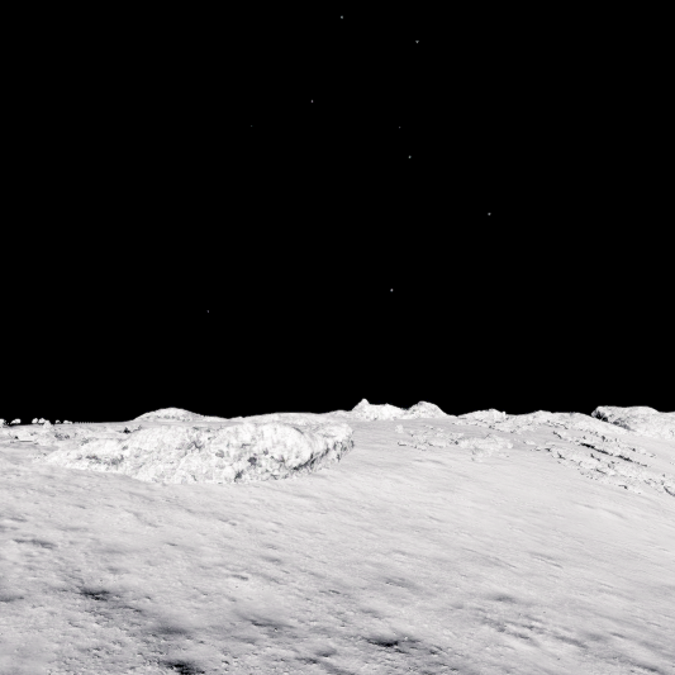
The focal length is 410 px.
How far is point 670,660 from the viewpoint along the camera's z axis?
8.29 metres

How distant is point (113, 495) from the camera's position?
47.5 feet

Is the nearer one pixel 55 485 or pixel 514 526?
pixel 55 485

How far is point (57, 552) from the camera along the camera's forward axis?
9.52 metres

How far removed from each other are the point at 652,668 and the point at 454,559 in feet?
17.1

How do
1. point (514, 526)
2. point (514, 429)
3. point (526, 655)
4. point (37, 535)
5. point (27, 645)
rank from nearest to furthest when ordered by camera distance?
point (27, 645) → point (526, 655) → point (37, 535) → point (514, 526) → point (514, 429)

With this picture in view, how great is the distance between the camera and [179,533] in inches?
458

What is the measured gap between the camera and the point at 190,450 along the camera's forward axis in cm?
1756

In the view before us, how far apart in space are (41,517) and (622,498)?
87.7ft

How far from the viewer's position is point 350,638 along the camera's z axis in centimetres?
732

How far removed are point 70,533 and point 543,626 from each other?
12.1m

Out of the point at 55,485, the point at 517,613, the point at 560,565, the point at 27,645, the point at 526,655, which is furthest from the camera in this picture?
the point at 55,485

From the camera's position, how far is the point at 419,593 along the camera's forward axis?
9714 mm

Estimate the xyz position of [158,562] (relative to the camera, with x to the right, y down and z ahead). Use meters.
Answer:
(-4.29, 5.51, 9.59)

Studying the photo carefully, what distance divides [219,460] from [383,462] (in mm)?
9611

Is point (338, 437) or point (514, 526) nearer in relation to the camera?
point (514, 526)

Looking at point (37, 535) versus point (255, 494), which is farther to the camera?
point (255, 494)

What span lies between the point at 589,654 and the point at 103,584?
10.2m

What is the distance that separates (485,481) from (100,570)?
1864cm

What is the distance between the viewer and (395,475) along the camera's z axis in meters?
21.0

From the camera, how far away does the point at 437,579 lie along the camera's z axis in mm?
10668

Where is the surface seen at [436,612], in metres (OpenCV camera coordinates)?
(2.24, 6.30, 8.86)

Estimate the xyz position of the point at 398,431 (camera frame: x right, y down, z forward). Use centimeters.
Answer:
(467, 744, 3057)
